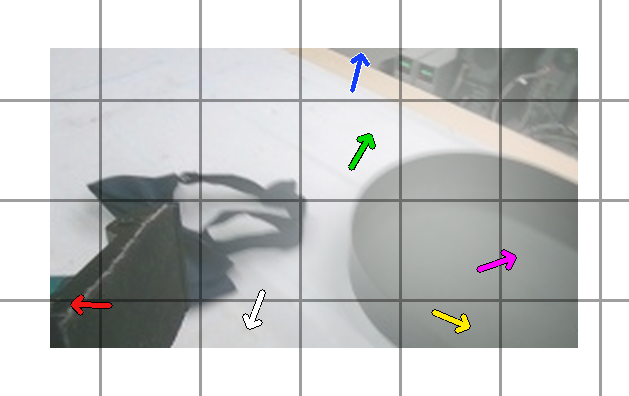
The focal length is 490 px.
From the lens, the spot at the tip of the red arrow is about 2.4 in away.
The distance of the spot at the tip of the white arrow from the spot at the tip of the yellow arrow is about 4.4 in.
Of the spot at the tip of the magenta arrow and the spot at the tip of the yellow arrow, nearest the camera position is the spot at the tip of the yellow arrow.
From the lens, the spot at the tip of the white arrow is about 9.7 in away.
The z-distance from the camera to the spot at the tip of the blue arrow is 84.7 in.
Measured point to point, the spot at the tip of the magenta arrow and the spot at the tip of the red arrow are 10.6 in apart.
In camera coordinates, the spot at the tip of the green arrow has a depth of 15.3 in.
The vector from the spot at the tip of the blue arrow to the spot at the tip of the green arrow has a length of 73.3 in.
